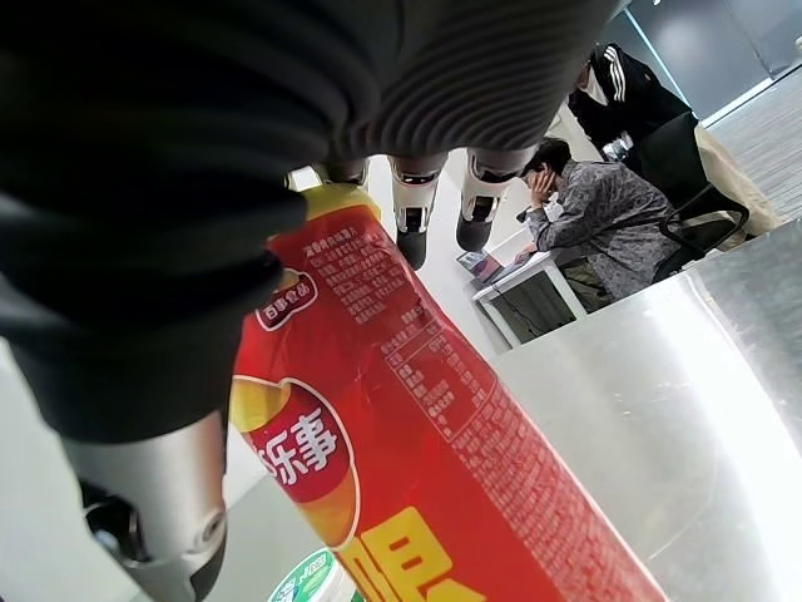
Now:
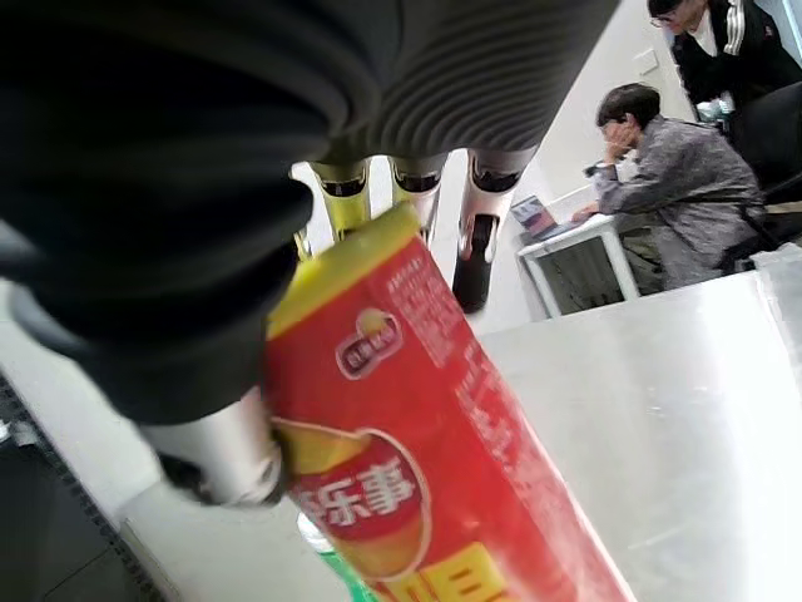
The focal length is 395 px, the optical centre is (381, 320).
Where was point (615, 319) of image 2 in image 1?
[569, 337]
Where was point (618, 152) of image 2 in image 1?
[542, 196]
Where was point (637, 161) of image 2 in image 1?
[560, 201]
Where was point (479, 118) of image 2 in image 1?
on the gripper
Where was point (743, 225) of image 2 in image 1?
[667, 240]
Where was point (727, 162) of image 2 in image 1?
[640, 189]
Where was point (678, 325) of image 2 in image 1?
[629, 331]
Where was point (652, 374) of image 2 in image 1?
[615, 381]
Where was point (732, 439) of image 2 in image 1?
[707, 427]
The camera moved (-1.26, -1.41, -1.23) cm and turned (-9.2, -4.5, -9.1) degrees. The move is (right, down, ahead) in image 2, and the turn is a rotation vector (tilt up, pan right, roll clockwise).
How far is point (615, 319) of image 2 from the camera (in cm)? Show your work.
In image 1: (569, 337)
Lens distortion: small
Without the rotation = (569, 337) rotated by (9.2, 4.5, 9.1) degrees = (608, 306)
Disparity in y = 306 - 319 = -13 px
Pixels from centre = 306 - 320 = -14 px
Depth = (focal length · move down - pixels from centre · move ahead) / disparity = (395 · (-1.41) - (-14) · (-1.23)) / (-13) = (-556.95 - 17.22) / (-13) = -574.17 / (-13) = 44.2 cm
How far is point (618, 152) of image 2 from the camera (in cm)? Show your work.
In image 1: (542, 196)
Lens distortion: small
Without the rotation = (542, 196) rotated by (9.2, 4.5, 9.1) degrees = (616, 149)
Disparity in y = 149 - 152 = -3 px, too small to triangulate
Depth ≈ 168.1 cm
